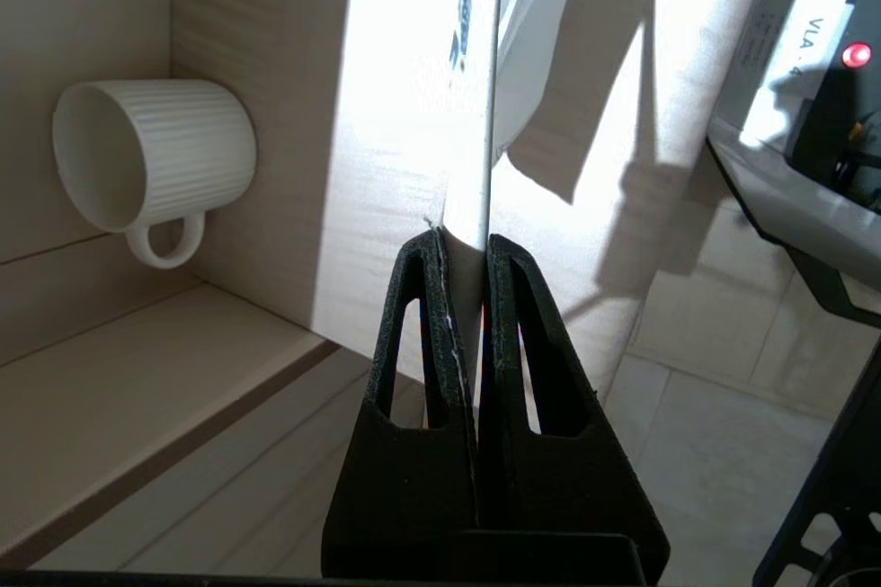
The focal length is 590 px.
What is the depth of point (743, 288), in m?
0.85
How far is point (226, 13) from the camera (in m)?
0.39
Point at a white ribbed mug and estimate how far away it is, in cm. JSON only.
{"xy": [152, 155], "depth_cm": 33.2}
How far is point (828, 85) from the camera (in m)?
0.66
